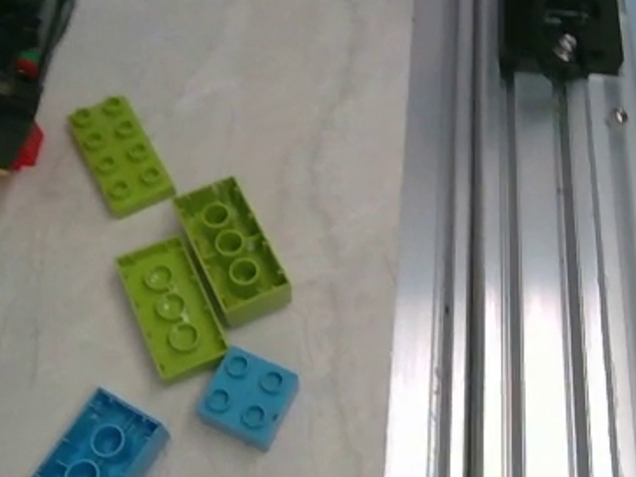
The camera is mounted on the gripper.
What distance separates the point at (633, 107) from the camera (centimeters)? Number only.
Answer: 38.4
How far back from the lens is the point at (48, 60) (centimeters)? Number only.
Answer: 28.0
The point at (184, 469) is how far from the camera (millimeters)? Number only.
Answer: 286
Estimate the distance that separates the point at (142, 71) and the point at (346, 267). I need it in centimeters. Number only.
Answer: 16.2
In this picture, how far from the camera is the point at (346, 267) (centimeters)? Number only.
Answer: 33.3
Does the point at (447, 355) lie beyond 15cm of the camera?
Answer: yes
